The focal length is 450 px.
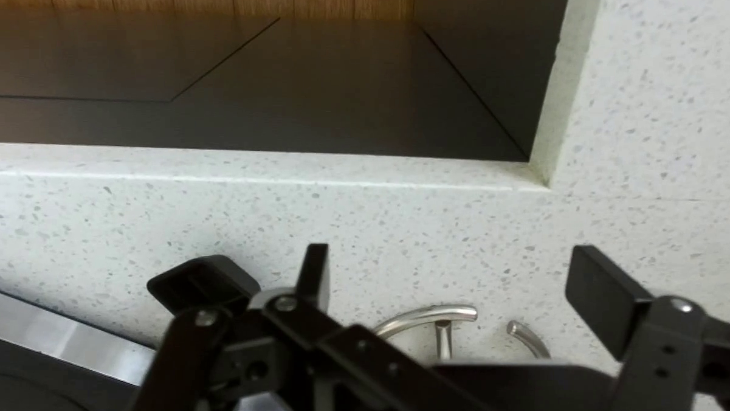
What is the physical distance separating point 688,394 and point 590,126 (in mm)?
157

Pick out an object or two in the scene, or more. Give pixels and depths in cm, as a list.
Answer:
- counter (397, 227): 23.8 cm

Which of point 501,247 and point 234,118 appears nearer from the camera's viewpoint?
point 501,247

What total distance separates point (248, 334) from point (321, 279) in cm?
2.8

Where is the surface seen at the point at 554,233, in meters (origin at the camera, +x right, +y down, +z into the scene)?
(0.102, 0.015, 0.240)

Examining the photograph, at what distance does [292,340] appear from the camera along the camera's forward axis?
0.103 meters

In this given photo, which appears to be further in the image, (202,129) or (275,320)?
(202,129)

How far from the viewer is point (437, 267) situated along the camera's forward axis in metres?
0.251

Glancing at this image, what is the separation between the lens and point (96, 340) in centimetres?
25.3

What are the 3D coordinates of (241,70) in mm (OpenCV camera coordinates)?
(-141, -154, 508)

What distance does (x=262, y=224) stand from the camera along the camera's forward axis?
0.236 meters

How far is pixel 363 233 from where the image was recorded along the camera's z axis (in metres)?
0.239

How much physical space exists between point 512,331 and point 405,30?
68.0 cm

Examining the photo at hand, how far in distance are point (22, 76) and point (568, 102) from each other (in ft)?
1.661

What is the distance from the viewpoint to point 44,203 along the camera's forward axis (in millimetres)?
229

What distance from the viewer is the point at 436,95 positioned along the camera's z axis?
43.2 centimetres

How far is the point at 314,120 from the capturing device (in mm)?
359

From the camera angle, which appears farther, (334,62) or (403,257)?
(334,62)
